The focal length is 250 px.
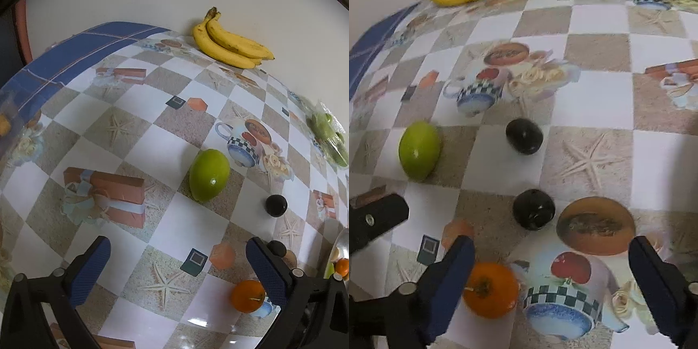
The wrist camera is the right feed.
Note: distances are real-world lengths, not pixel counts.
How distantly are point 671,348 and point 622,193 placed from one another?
115mm

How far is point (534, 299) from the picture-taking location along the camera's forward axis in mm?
150

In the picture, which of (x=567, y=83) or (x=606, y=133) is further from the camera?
(x=567, y=83)

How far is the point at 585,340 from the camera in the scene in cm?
12.9

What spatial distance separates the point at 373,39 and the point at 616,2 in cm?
55.8

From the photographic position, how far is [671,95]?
6.75 inches

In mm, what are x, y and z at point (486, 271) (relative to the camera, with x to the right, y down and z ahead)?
(-23, 59, 140)

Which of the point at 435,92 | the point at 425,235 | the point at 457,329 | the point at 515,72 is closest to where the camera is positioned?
the point at 457,329

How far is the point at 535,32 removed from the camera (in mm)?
251

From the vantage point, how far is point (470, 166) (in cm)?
20.7

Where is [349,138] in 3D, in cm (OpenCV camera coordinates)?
(-26.9, -5.4, 30.4)

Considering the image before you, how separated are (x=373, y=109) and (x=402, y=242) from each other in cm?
21.9

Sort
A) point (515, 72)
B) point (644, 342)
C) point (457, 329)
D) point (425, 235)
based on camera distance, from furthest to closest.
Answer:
point (515, 72) → point (425, 235) → point (457, 329) → point (644, 342)

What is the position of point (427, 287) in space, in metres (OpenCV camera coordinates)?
(-0.033, 0.038, 0.073)

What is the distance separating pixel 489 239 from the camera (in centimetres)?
17.7

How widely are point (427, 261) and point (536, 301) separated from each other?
9.7cm

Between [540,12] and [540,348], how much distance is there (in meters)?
0.35

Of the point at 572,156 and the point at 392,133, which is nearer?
the point at 572,156

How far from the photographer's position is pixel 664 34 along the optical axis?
0.20 meters

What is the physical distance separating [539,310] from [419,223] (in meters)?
0.13

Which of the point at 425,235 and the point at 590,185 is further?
the point at 425,235

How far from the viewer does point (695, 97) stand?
0.16 m

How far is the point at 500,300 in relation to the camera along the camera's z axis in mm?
131
